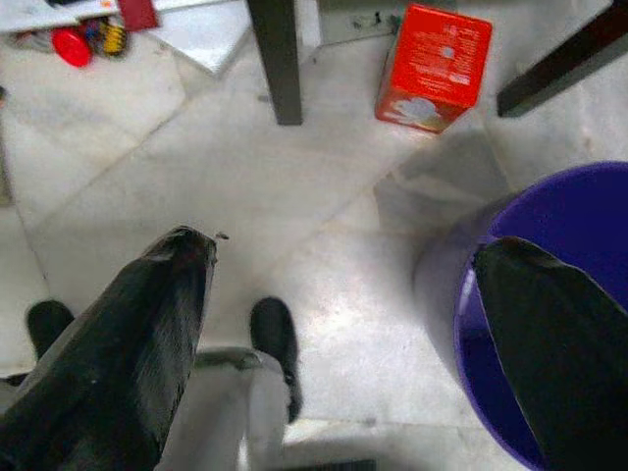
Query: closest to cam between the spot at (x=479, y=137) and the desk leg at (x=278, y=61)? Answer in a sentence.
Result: That's the desk leg at (x=278, y=61).
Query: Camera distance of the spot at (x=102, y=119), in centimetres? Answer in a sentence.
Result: It's about 62.1 cm away.
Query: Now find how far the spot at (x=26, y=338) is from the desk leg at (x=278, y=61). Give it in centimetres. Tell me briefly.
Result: Best guess: 58.4 cm.
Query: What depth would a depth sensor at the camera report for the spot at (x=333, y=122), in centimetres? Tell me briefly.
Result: 63.4 cm from the camera.
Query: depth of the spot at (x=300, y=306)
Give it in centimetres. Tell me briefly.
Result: About 64.0 cm from the camera.
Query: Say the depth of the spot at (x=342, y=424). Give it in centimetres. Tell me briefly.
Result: Close to 63.9 cm.
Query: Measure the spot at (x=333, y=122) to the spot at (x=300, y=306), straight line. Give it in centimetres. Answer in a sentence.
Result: My estimate is 30.0 cm.
